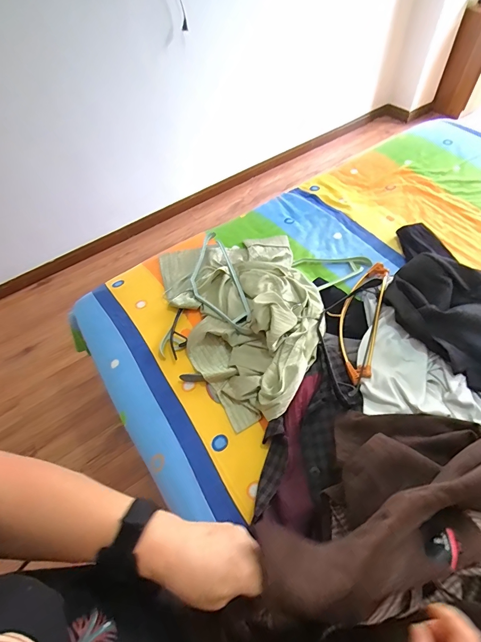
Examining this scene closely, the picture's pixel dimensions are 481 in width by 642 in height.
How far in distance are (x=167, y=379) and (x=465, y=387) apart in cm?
67.4

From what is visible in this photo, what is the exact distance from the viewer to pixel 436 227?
107.9cm

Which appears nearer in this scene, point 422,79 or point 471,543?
point 471,543

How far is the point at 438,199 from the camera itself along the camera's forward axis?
1136 mm

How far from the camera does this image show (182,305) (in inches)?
36.51

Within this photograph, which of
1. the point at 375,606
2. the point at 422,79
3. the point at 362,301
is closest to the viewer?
the point at 375,606

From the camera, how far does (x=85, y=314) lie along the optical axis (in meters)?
0.96

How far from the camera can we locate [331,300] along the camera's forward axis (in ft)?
3.01

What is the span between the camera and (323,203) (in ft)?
3.77

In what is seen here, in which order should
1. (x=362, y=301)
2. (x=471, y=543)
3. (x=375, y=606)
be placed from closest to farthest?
(x=375, y=606) < (x=471, y=543) < (x=362, y=301)

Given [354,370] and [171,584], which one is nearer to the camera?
[171,584]

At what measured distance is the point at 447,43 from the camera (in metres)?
2.08

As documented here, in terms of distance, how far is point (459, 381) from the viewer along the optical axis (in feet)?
2.35

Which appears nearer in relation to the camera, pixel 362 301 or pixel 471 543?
pixel 471 543

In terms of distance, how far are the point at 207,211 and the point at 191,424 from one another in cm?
151.9

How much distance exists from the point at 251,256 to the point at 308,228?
0.26m

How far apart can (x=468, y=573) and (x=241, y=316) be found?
0.63 m

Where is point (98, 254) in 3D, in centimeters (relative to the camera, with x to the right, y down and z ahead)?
(-80.3, -37.7, 187.6)

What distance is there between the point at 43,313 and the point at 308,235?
1376mm

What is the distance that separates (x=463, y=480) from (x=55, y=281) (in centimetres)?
186.6

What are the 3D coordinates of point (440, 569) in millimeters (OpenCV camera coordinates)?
(239, 297, 397)

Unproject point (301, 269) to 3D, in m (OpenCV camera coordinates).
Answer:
(0.188, -0.158, 1.015)

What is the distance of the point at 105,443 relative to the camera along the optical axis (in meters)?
1.28
